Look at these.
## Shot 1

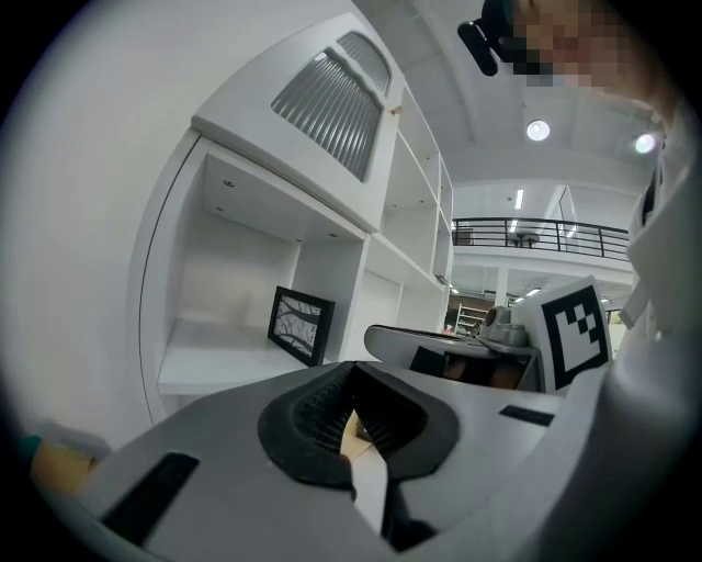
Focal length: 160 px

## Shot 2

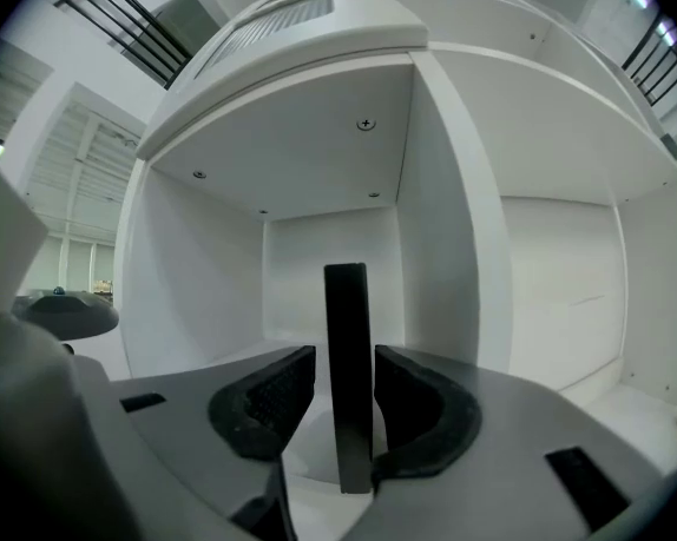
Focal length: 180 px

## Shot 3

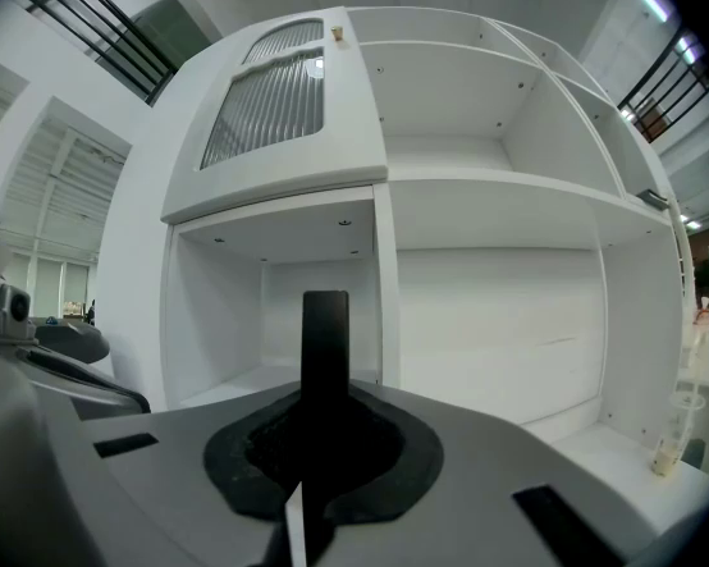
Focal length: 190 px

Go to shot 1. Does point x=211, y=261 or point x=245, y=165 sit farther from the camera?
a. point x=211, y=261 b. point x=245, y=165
a. point x=211, y=261
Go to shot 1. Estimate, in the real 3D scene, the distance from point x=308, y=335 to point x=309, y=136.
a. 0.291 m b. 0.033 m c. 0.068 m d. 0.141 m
a. 0.291 m
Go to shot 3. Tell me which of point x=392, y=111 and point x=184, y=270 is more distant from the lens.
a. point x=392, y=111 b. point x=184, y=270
a. point x=392, y=111
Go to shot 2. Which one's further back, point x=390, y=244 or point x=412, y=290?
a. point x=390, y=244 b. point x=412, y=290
a. point x=390, y=244
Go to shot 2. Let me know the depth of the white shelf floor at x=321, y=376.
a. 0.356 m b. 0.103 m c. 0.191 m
c. 0.191 m
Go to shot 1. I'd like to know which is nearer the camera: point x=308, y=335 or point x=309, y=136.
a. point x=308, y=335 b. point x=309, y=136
b. point x=309, y=136
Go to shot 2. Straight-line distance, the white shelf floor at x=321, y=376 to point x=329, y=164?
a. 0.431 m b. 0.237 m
b. 0.237 m
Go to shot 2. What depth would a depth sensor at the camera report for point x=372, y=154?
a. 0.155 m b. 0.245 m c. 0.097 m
a. 0.155 m
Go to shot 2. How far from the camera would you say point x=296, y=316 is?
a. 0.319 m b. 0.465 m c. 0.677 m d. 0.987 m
a. 0.319 m
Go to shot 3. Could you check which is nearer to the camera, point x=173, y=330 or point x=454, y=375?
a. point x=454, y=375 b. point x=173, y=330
b. point x=173, y=330
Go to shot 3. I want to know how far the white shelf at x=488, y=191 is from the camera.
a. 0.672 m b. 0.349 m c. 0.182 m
c. 0.182 m
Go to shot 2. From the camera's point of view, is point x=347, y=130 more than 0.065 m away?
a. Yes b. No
a. Yes
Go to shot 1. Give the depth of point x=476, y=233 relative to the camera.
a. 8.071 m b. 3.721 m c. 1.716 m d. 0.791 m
b. 3.721 m
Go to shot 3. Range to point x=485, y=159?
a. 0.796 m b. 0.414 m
b. 0.414 m
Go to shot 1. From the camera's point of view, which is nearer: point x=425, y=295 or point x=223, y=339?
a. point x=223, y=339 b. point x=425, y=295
a. point x=223, y=339
